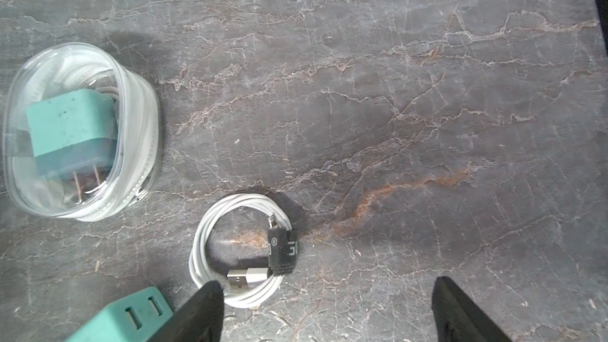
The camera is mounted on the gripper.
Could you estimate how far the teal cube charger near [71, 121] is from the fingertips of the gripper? 18.5 cm.
